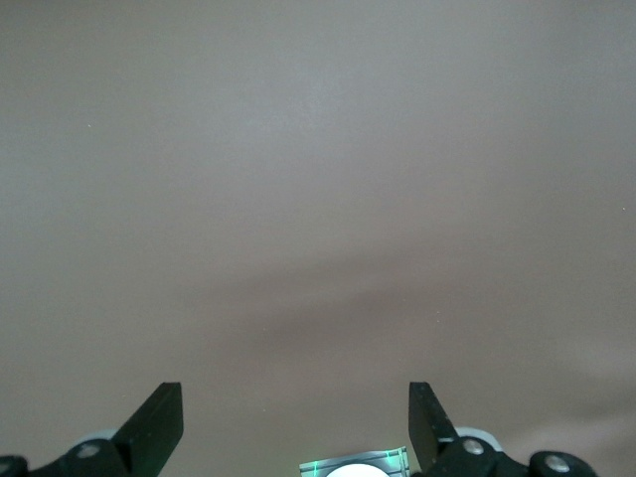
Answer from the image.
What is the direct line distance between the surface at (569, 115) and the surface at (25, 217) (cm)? They're about 85.9 centimetres apart.
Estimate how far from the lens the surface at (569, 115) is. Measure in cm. 58.8 centimetres or so.
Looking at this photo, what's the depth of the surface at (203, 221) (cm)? Approximately 60.4 centimetres.
